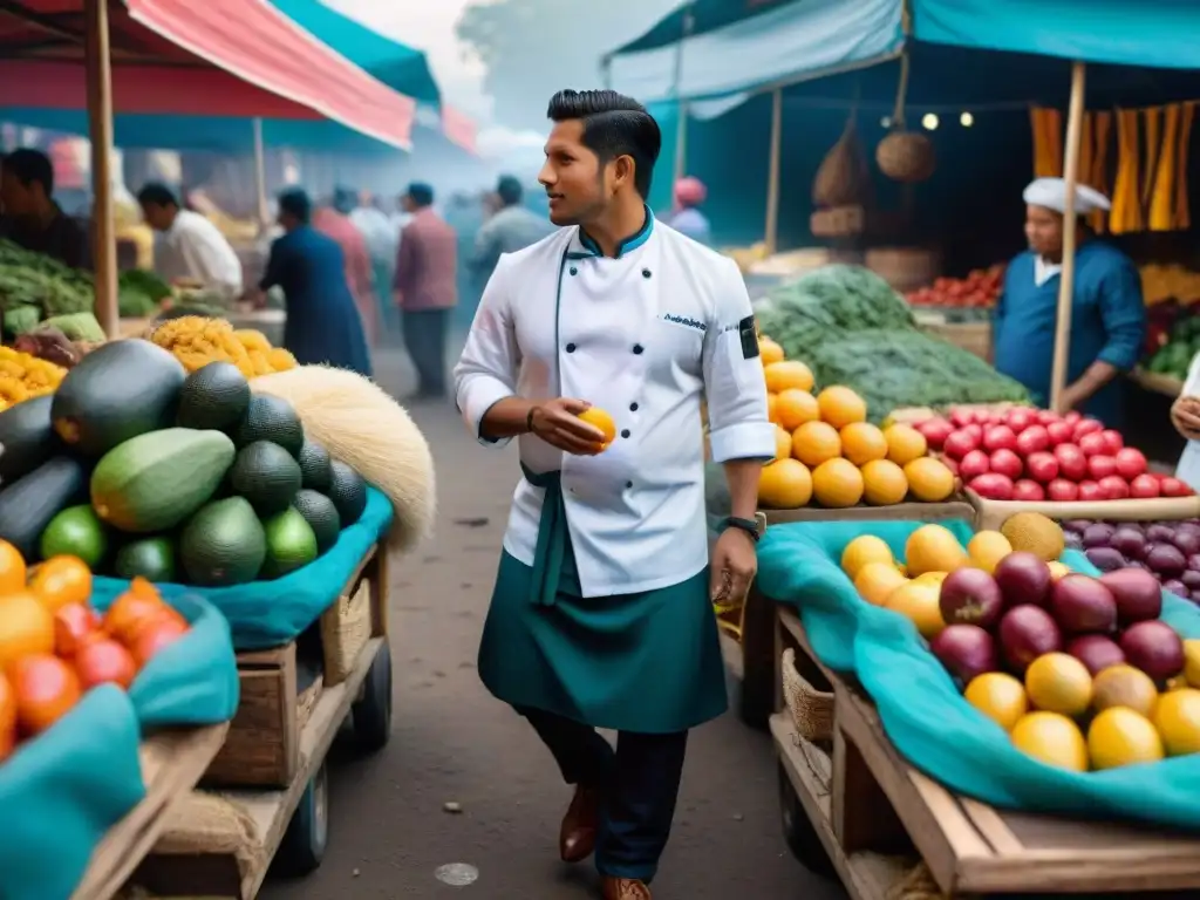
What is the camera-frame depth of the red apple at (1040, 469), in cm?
452.7
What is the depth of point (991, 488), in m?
4.406
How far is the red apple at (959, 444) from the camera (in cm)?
462.5
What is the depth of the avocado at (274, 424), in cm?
330.1
